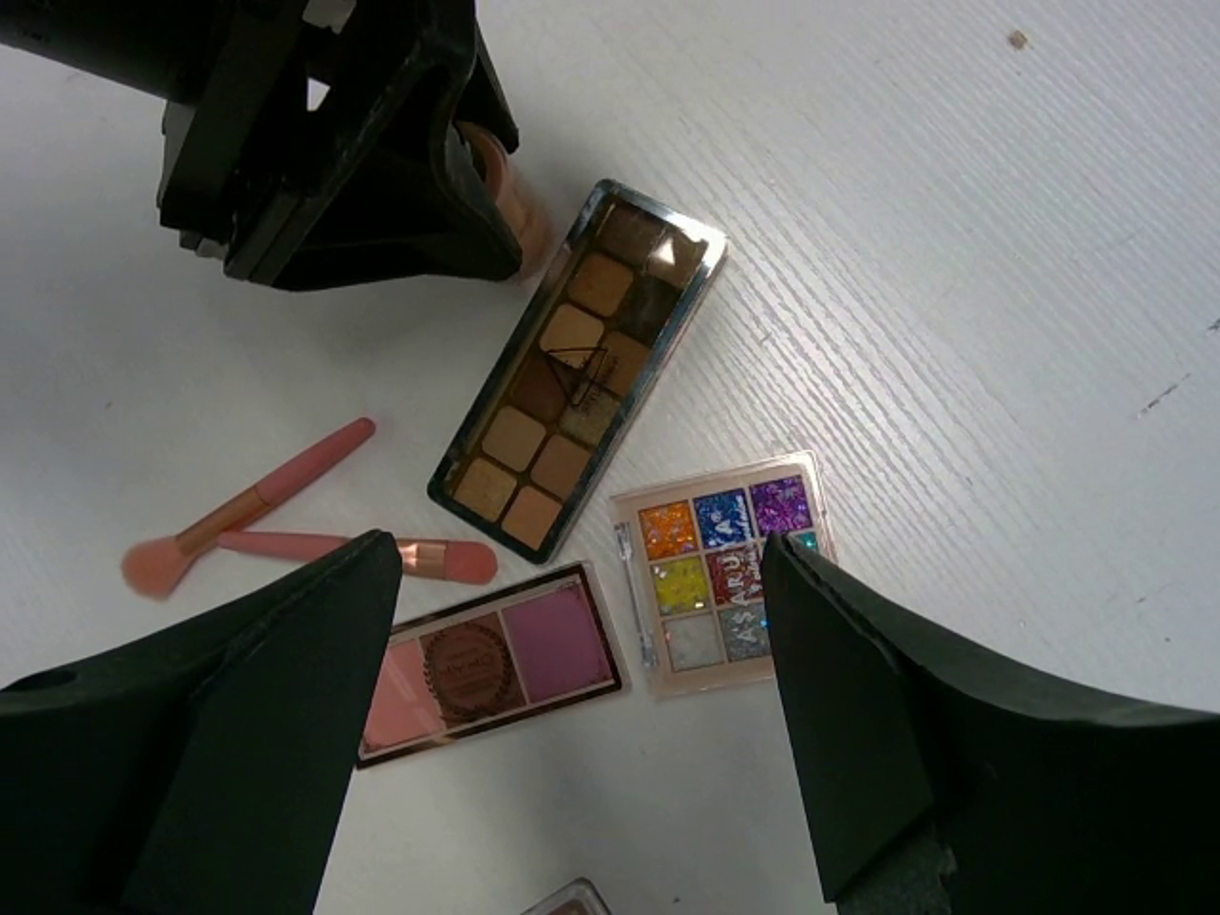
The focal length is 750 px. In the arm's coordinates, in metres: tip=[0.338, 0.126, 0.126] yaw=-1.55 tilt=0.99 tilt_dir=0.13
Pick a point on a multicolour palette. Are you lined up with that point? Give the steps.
Multicolour palette: pixel (692, 534)
Spot straight below the gripper: (647, 546)
Error right in the picture ≈ 0.016 m
Error up in the picture ≈ 0.004 m
Picture right, in the arm's axes = (cos(yaw), sin(yaw)) = (cos(-1.55), sin(-1.55)) = (0.021, -1.000)
Picture up, in the arm's axes = (-sin(yaw), cos(yaw)) = (1.000, 0.021)
Move = error right * picture right + error up * picture up = 0.016 * (0.021, -1.000) + 0.004 * (1.000, 0.021) = (0.004, -0.016) m
Target = tip + move = (0.338, 0.126) + (0.004, -0.016) = (0.342, 0.110) m
Length of the move = sqrt(0.004^2 + (-0.016)^2) = 0.016 m
Lined up (within 0.02 m)? 0.016 < 0.02, so yes
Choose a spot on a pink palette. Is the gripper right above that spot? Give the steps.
Pink palette: pixel (519, 652)
Spot straight below the gripper: (647, 546)
Error right in the picture ≈ -0.045 m
Error up in the picture ≈ -0.038 m
Picture right, in the arm's axes = (cos(yaw), sin(yaw)) = (cos(-1.55), sin(-1.55)) = (0.021, -1.000)
Picture up, in the arm's axes = (-sin(yaw), cos(yaw)) = (1.000, 0.021)
Move = error right * picture right + error up * picture up = -0.045 * (0.021, -1.000) + (-0.038) * (1.000, 0.021) = (-0.039, 0.044) m
Target = tip + move = (0.338, 0.126) + (-0.039, 0.044) = (0.299, 0.170) m
Length of the move = sqrt((-0.039)^2 + 0.044^2) = 0.059 m
Lined up (within 0.02 m)? 0.059 >= 0.02, so no
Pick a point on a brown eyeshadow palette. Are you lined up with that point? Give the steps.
Brown eyeshadow palette: pixel (624, 284)
Spot straight below the gripper: (647, 546)
Error right in the picture ≈ -0.007 m
Error up in the picture ≈ 0.091 m
Picture right, in the arm's axes = (cos(yaw), sin(yaw)) = (cos(-1.55), sin(-1.55)) = (0.021, -1.000)
Picture up, in the arm's axes = (-sin(yaw), cos(yaw)) = (1.000, 0.021)
Move = error right * picture right + error up * picture up = -0.007 * (0.021, -1.000) + 0.091 * (1.000, 0.021) = (0.091, 0.009) m
Target = tip + move = (0.338, 0.126) + (0.091, 0.009) = (0.429, 0.135) m
Length of the move = sqrt(0.091^2 + 0.009^2) = 0.091 m
Lined up (within 0.02 m)? 0.091 >= 0.02, so no
